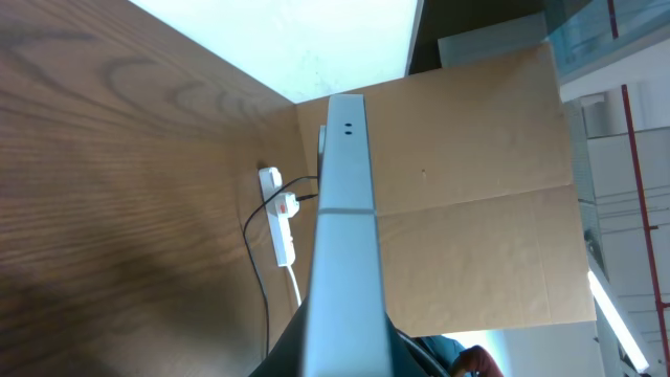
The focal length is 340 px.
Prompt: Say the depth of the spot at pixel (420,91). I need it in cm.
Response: 103.2 centimeters.

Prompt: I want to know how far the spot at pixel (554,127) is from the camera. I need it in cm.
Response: 96.7 centimeters.

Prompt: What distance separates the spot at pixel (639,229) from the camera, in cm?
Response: 279.5 centimeters.

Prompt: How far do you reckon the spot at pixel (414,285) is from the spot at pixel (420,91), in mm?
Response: 611 millimeters.

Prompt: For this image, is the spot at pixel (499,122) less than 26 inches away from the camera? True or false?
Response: False.

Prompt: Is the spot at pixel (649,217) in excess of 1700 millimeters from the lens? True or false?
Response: True.

